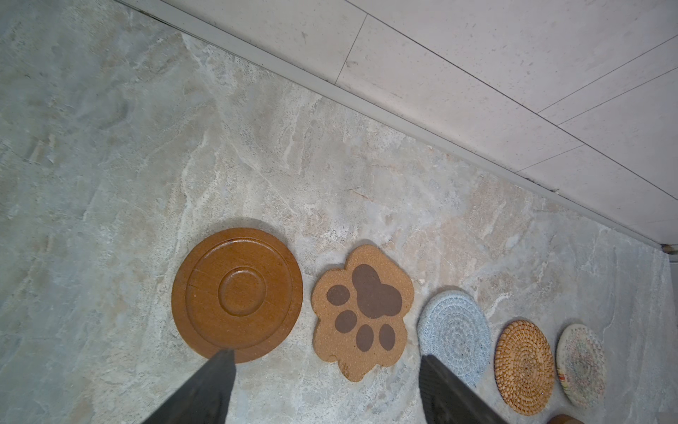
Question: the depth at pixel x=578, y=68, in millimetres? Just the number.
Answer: 241

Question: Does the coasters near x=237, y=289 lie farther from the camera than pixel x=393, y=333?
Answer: nope

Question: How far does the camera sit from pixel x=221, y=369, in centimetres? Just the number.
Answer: 8.0

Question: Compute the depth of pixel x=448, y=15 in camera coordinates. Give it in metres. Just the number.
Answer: 0.219

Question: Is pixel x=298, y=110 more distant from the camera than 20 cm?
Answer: yep

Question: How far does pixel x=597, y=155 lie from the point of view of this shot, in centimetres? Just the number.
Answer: 33.9

